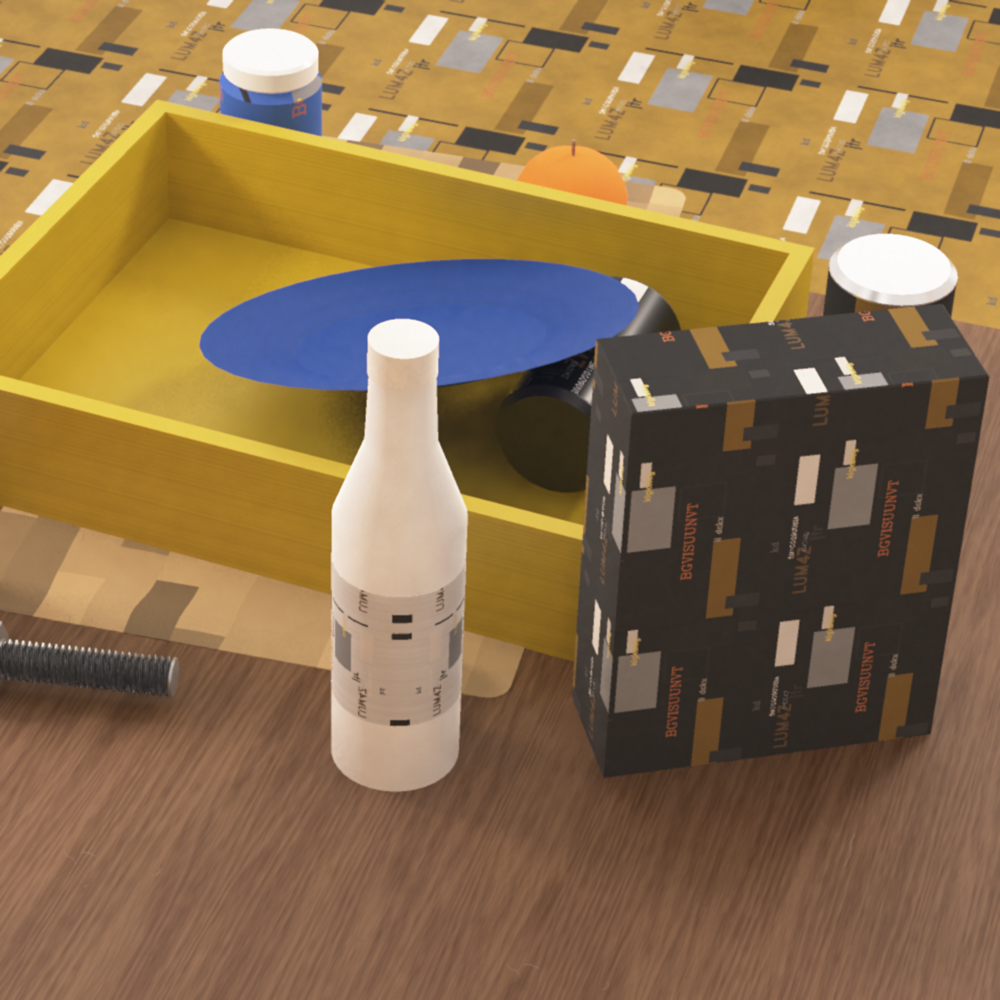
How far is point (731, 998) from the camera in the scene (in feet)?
4.128

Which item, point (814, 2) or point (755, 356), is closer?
point (755, 356)

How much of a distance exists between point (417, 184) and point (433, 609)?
43.7cm

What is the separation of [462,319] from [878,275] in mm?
230

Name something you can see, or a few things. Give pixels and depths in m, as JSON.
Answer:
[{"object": "bottle", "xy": [398, 579], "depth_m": 1.281}, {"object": "plate", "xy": [445, 295], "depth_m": 1.618}]

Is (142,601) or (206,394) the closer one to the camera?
(142,601)

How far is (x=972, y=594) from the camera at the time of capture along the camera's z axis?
1489 mm

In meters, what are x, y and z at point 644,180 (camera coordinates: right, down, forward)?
(0.155, -0.343, 3.148)

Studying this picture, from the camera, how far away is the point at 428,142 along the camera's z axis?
3197 millimetres

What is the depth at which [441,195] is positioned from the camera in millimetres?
1667

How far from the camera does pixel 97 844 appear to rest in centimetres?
132.0

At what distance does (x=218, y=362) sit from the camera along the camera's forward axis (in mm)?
1504

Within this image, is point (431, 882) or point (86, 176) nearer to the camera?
point (431, 882)

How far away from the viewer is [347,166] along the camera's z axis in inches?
66.12

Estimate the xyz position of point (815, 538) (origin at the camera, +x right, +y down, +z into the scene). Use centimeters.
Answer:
(14.1, 1.7, 130.9)

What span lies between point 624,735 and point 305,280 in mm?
451

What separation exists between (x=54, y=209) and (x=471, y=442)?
0.266 m

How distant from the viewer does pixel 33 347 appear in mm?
1613
